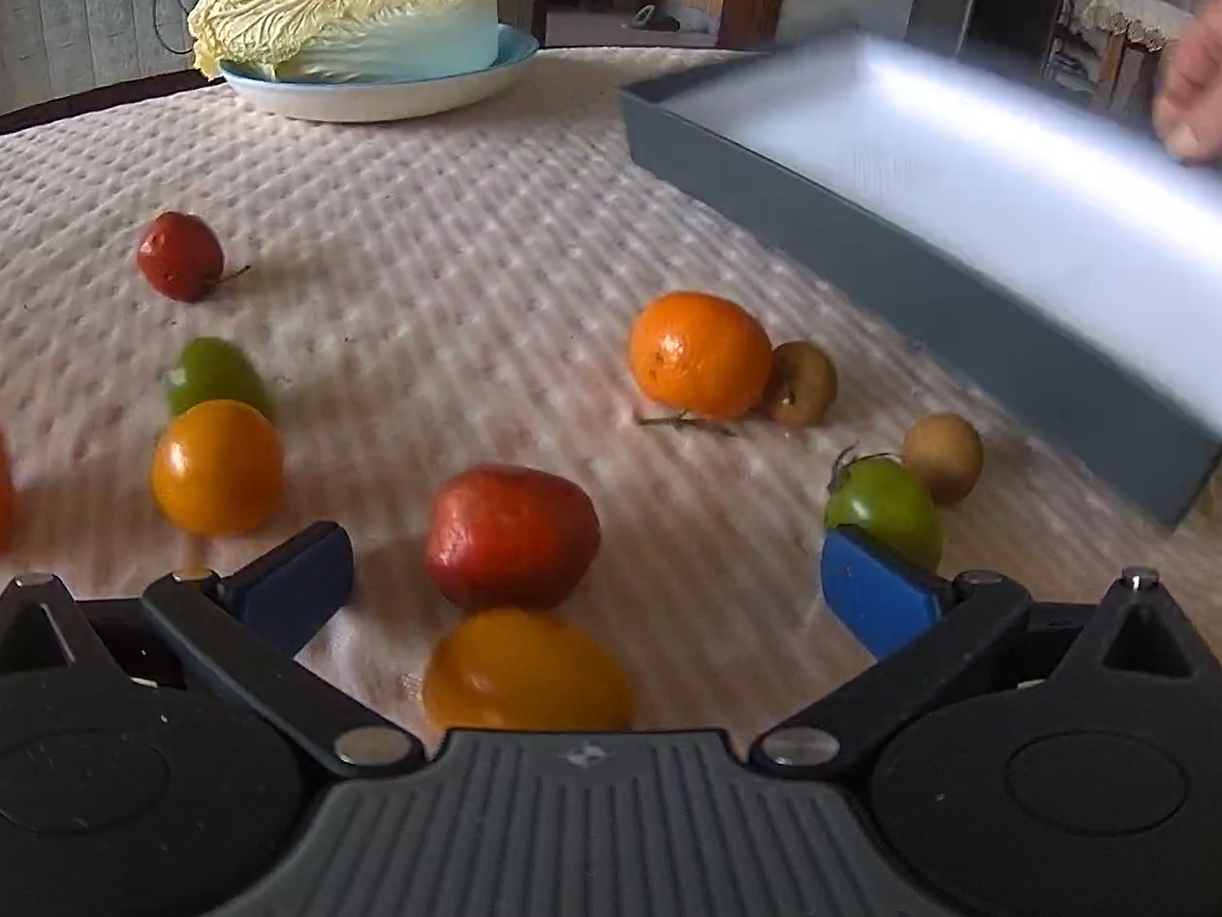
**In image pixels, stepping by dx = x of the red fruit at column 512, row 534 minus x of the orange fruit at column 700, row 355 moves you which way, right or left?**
left

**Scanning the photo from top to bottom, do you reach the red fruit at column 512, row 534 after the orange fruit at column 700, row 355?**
yes

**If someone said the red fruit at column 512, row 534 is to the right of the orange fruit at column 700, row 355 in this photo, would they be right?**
no

